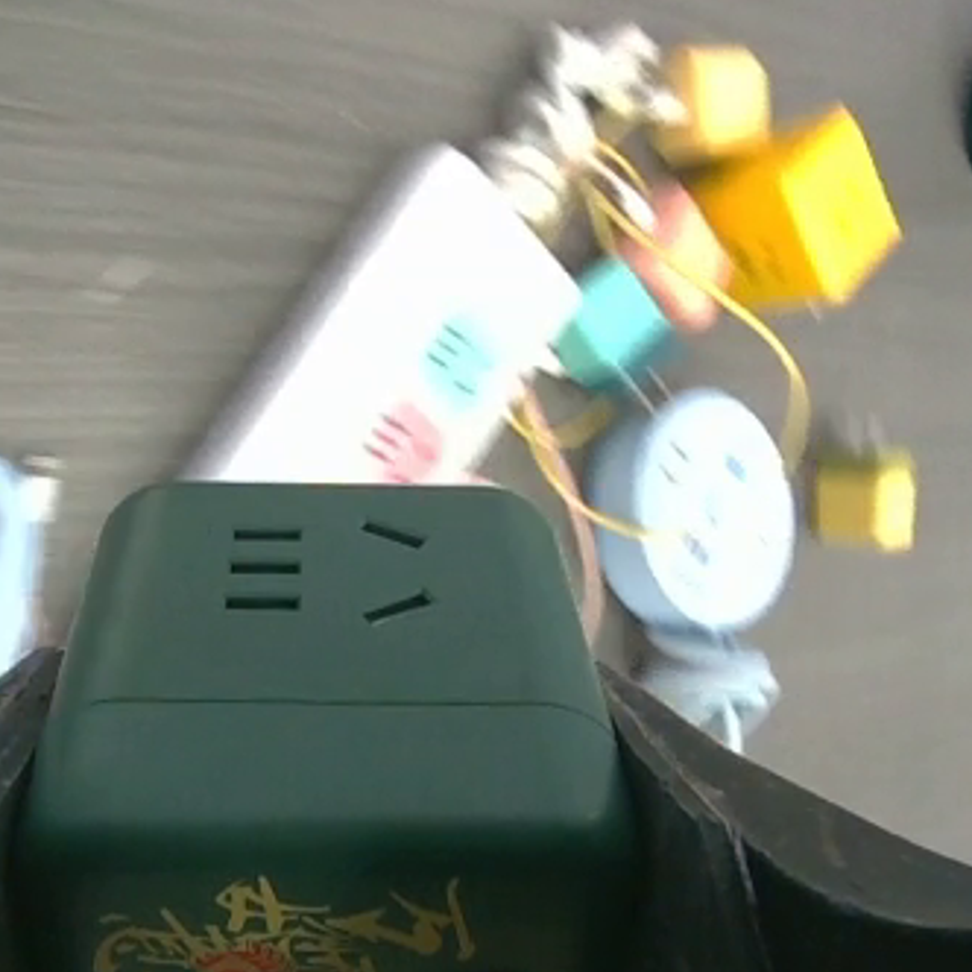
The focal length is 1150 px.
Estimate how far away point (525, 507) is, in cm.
13.6
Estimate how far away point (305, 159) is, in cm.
41.3
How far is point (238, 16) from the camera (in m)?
0.395
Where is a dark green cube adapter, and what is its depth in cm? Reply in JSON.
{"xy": [326, 879], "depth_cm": 9.5}
